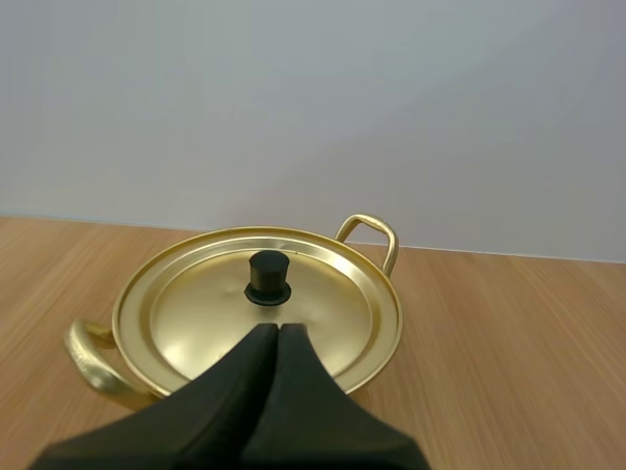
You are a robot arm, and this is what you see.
* **depth of the surface at (470,455):** 9 inches
* **depth of the surface at (364,47):** 14 inches
* **farther from viewpoint the surface at (295,30) vs the surface at (457,185):** The surface at (457,185)
